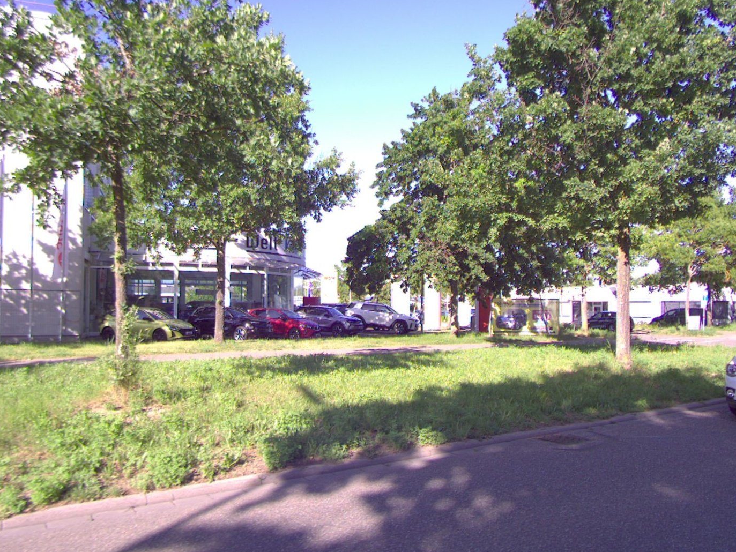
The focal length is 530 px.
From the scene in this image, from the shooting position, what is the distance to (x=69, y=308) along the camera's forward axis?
844 inches

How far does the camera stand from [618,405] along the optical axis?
8370 mm

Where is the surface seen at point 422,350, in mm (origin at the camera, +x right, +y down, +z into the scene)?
(1658, 2234, 16504)

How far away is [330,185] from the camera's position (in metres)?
18.3

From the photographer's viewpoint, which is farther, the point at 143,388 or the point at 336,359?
the point at 336,359

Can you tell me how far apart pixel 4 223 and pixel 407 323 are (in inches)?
830

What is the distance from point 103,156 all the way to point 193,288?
4399 centimetres

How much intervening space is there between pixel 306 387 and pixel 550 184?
8.84m

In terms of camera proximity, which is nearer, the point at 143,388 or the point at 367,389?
the point at 143,388

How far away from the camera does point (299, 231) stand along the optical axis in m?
17.7

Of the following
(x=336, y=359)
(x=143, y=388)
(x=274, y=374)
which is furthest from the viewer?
(x=336, y=359)

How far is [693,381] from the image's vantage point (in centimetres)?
1049

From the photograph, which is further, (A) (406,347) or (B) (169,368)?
(A) (406,347)

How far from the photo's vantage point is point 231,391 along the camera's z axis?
740 centimetres

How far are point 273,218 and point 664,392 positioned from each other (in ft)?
42.3

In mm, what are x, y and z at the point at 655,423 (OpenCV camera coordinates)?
(3977, 1968, 7584)

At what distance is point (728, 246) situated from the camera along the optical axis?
40412 millimetres

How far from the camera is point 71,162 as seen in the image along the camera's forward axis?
568 centimetres

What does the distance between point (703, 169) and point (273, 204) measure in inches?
446

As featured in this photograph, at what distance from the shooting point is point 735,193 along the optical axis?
129ft

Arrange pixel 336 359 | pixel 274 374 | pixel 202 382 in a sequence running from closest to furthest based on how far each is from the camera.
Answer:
1. pixel 202 382
2. pixel 274 374
3. pixel 336 359

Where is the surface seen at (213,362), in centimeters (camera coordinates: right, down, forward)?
(-351, 188, 1169)

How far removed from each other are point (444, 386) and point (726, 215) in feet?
117
